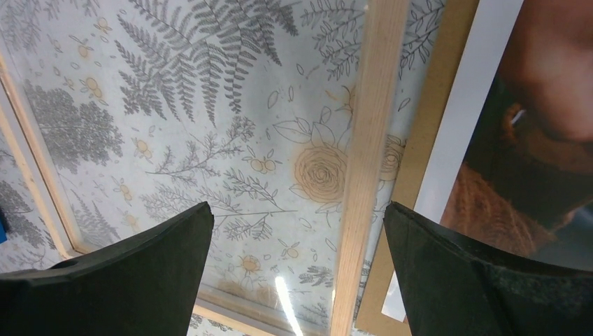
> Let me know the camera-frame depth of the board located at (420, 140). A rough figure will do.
16 centimetres
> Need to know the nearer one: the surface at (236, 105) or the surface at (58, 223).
the surface at (236, 105)
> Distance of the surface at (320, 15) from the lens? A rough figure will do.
16 centimetres
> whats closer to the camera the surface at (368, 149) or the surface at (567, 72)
the surface at (567, 72)
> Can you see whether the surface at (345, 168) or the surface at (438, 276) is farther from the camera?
the surface at (345, 168)
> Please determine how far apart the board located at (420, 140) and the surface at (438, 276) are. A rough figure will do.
9 centimetres
